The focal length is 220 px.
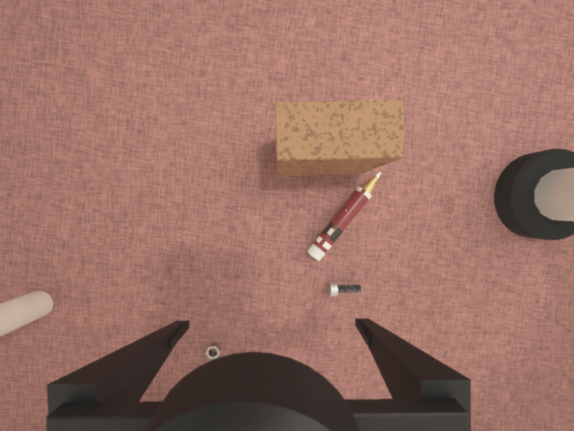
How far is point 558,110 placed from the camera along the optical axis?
227 millimetres

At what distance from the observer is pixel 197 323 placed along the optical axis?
8.94 inches

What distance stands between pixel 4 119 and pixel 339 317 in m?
0.387

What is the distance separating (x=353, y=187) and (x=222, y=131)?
0.144 metres

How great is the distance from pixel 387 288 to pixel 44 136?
379 millimetres

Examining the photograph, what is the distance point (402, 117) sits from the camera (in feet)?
0.470

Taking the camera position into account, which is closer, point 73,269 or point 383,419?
point 383,419

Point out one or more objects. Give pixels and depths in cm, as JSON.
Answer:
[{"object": "marker", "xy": [343, 218], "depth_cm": 21.1}, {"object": "box", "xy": [337, 136], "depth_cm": 14.3}, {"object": "nut", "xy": [213, 354], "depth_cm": 22.6}, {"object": "cylinder", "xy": [23, 311], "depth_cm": 19.6}, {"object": "bolt", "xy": [342, 287], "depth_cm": 21.9}]

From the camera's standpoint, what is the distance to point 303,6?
21.5cm

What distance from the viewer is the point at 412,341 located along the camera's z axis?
0.235 meters

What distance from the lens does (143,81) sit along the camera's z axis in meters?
0.214

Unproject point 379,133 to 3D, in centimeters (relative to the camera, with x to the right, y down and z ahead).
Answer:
(6.1, -5.4, 14.3)

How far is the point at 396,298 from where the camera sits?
9.14 inches

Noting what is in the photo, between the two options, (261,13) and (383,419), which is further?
(261,13)

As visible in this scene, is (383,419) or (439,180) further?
(439,180)

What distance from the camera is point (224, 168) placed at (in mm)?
220

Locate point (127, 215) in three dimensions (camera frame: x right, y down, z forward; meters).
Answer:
(-0.161, 0.000, 0.220)

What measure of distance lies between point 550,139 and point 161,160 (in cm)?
40.3
